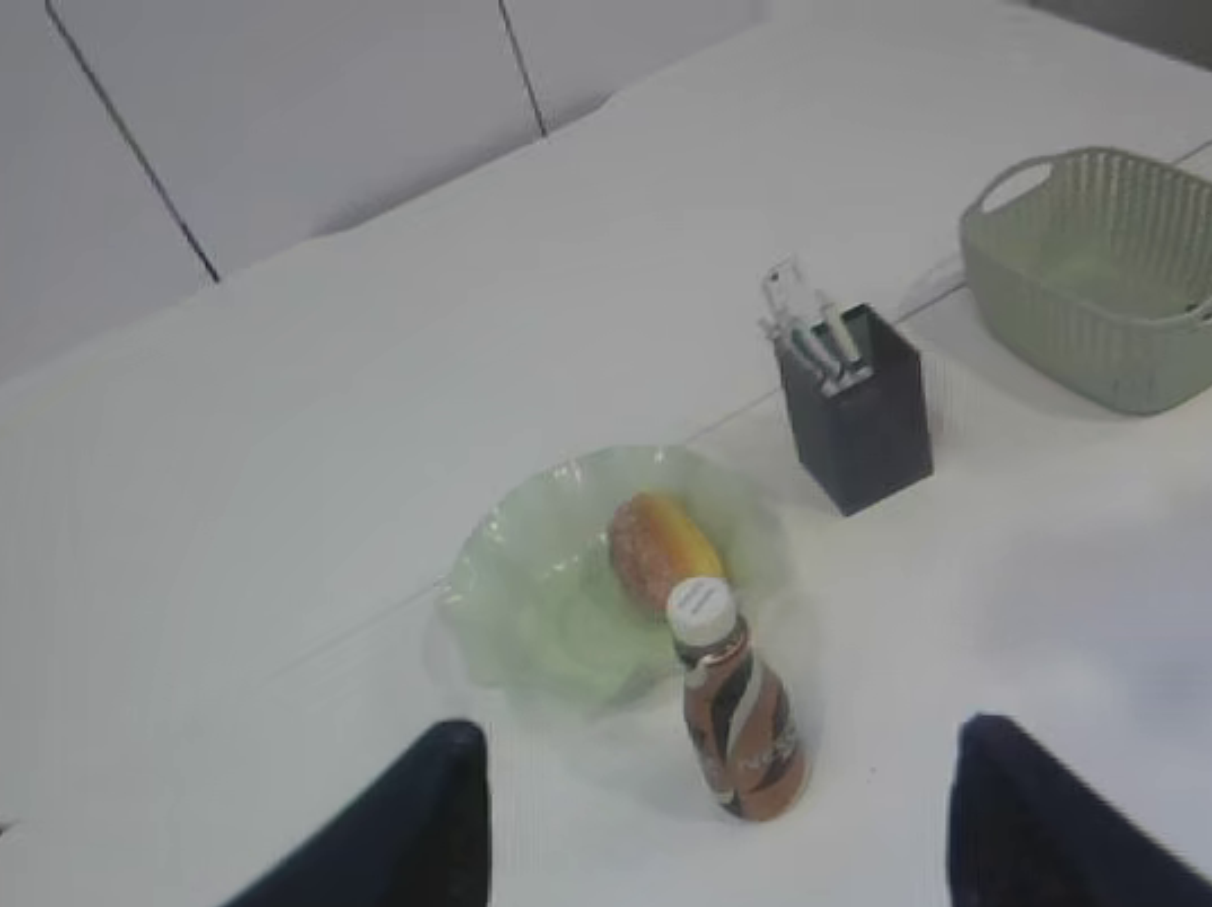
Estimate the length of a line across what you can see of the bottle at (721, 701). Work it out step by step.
Real size ≈ 5.2 cm
Edges: (685, 712), (782, 683)
Apparent size = √((782 - 685)² + (712 - 683)²) = 101 px
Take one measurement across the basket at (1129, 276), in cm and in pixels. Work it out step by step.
Real size ≈ 18.1 cm
Edges: (1067, 384), (1162, 162)
Apparent size = √((1162 - 1067)² + (384 - 162)²) = 241 px
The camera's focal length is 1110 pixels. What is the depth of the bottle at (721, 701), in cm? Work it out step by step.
Depth = focal length · real size / apparent size = 1110 · 5.2 / 101 = 57.1 cm
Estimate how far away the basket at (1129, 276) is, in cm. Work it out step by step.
Depth = focal length · real size / apparent size = 1110 · 18.1 / 241 = 83.4 cm
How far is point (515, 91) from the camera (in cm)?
124.7
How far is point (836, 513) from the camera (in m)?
0.77
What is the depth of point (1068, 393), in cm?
80.2
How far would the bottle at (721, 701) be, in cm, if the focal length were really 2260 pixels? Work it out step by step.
Depth = focal length · real size / apparent size = 2260 · 5.2 / 101 = 116.4 cm
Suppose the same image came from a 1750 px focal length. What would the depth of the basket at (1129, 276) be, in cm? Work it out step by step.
Depth = focal length · real size / apparent size = 1750 · 18.1 / 241 = 131.4 cm
